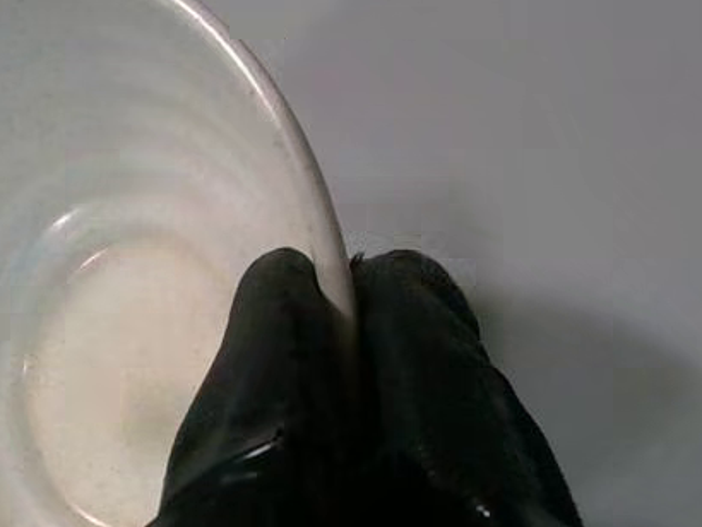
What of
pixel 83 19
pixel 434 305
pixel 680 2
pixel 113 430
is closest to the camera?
pixel 434 305

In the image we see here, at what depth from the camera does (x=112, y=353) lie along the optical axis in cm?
14.9

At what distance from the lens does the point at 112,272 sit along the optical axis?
0.152m

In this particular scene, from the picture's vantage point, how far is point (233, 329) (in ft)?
0.255

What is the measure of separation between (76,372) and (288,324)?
3.86 inches

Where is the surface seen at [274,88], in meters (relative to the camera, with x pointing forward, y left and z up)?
(0.089, 0.010, 0.023)

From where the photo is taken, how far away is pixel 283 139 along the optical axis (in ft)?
0.280

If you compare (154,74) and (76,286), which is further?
(76,286)

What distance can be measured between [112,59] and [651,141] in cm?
12.3

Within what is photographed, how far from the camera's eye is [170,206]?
141 mm

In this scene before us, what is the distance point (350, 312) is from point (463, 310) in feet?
0.047

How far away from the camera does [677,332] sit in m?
0.148

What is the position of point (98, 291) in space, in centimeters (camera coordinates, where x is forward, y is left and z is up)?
(15.3, 5.7, -0.6)

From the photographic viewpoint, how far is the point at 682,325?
5.84 inches

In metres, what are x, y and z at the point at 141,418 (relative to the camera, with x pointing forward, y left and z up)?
(0.144, 0.044, -0.033)

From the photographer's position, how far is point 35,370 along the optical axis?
15.6cm

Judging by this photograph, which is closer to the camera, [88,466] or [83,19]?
[83,19]

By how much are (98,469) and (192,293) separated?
0.044 meters

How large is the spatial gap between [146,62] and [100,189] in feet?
0.123

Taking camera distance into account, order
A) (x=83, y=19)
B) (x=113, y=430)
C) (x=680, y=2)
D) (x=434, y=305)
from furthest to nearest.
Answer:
(x=680, y=2) → (x=113, y=430) → (x=83, y=19) → (x=434, y=305)

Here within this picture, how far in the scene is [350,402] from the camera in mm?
72

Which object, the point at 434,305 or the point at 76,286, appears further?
the point at 76,286
